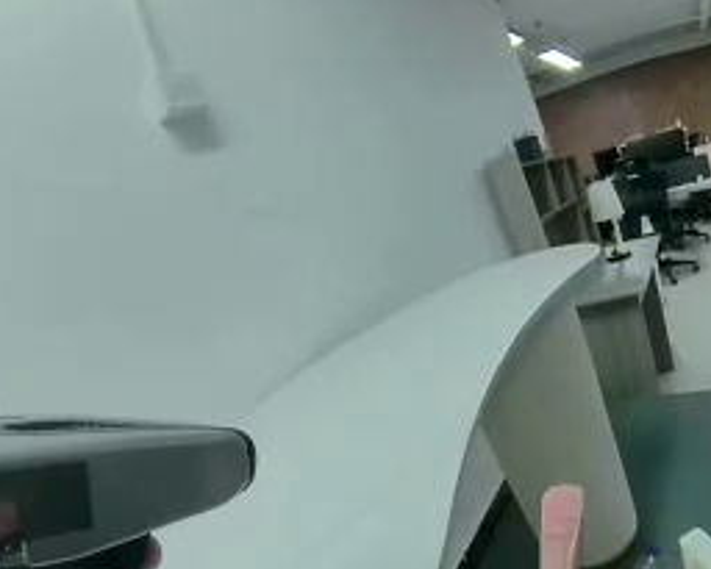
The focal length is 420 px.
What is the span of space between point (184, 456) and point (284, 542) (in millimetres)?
212

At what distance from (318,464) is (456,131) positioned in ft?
4.69

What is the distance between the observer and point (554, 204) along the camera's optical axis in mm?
1702

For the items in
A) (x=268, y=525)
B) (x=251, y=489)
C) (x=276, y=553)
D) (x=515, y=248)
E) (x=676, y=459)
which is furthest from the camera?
(x=515, y=248)

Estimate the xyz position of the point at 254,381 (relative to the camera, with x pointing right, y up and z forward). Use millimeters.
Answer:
(-195, -172, 842)

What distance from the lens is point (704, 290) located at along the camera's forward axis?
2.42 metres

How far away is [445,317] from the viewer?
28.43 inches

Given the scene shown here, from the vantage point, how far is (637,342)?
4.405 ft

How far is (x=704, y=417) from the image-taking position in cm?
103.0

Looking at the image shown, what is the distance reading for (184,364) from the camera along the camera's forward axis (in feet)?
2.53

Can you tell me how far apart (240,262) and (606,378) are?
1.36 metres

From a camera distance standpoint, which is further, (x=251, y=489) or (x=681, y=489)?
(x=681, y=489)

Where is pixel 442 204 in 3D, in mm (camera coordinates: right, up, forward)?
(262, 262, 1406)

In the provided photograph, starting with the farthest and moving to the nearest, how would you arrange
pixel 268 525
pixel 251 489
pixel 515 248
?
1. pixel 515 248
2. pixel 251 489
3. pixel 268 525

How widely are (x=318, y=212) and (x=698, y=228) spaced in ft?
15.35

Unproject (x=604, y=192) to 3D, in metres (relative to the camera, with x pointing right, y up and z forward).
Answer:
(1.078, 0.494, 1.795)

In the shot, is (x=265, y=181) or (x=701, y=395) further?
(x=701, y=395)

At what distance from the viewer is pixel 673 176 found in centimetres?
312.9

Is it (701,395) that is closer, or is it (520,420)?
(520,420)

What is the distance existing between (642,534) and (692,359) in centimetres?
135.7

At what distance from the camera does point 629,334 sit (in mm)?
1349

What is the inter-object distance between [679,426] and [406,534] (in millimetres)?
1352

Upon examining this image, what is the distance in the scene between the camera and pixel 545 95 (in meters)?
5.61
